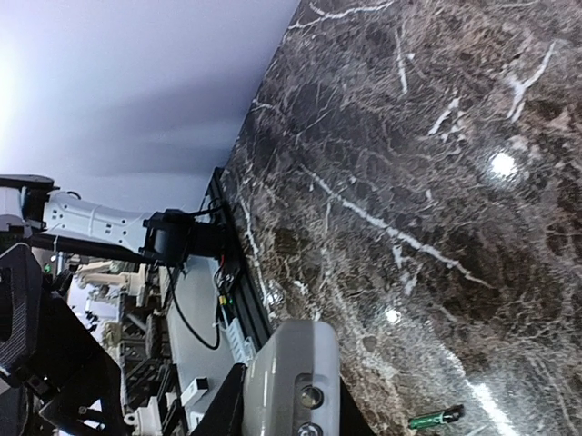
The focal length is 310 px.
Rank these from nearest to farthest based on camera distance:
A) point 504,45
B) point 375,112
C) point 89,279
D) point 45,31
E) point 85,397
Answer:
point 85,397
point 504,45
point 375,112
point 45,31
point 89,279

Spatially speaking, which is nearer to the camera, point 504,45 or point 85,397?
point 85,397

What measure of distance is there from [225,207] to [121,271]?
37.28 inches

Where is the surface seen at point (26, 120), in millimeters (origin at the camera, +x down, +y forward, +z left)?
(-203, 470, 527)

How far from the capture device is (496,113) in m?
0.181

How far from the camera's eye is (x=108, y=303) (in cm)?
304.5

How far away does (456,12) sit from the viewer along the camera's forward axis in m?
0.210

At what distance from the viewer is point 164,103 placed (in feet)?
1.848

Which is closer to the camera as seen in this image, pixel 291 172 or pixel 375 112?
pixel 375 112

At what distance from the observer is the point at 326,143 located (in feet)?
1.169

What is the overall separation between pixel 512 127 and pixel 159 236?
0.475 metres

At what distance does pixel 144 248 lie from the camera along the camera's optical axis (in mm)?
469

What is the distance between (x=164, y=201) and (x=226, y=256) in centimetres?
26.7

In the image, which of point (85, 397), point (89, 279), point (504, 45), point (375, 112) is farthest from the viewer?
point (89, 279)

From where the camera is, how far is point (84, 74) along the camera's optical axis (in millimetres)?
469

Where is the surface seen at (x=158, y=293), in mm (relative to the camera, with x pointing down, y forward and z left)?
(330, 1270, 543)

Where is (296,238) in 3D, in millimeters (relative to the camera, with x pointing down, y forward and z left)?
(24, 381, -17)

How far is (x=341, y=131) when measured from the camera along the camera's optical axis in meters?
0.336

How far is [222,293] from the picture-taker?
54.2 cm

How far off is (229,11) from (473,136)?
0.500 metres

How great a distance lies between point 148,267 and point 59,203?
88.3 cm

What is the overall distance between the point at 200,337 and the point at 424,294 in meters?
0.538

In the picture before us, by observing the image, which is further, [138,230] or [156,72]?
[156,72]
